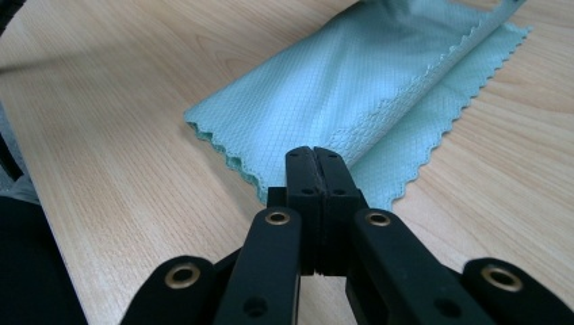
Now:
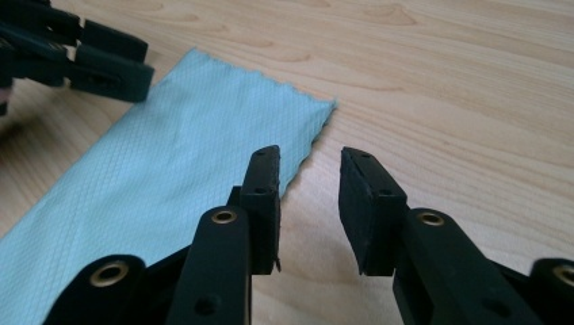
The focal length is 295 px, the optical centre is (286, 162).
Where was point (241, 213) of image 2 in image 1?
on the gripper
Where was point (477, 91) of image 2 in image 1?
out of view
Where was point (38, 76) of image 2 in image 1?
moved
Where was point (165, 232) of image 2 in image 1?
[412, 72]
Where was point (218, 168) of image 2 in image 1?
[442, 47]
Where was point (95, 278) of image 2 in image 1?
on the gripper
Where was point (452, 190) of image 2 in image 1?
out of view
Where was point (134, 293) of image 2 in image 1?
on the gripper
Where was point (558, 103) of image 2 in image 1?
out of view
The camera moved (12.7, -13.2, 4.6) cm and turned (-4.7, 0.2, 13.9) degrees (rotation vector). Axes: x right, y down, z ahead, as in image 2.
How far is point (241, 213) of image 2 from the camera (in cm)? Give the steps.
Match in image 1: it moves with the camera, so can't triangulate
Depth by eye: about 7.0 cm
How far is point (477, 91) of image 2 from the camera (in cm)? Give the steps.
Match in image 1: out of view, so can't triangulate
Depth by eye: about 16.2 cm
